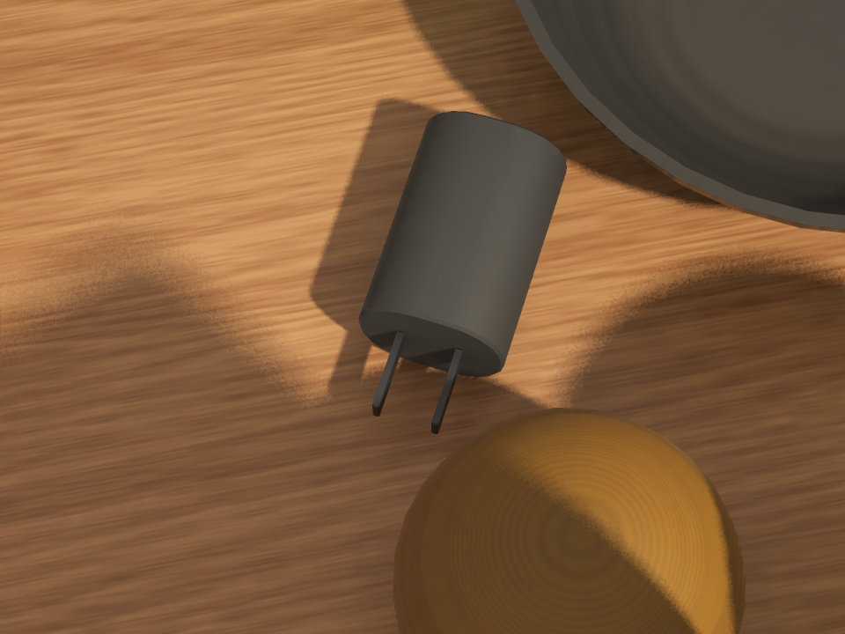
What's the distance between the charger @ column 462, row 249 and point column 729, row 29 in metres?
approx. 0.093 m
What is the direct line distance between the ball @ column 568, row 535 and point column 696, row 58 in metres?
approx. 0.148 m
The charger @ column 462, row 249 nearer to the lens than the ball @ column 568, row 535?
no
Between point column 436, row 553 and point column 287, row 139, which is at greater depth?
point column 287, row 139
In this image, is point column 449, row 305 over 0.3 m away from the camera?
yes
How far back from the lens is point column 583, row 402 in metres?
approx. 0.447 m
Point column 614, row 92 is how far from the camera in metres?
approx. 0.452 m
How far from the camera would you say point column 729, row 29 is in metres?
approx. 0.476 m
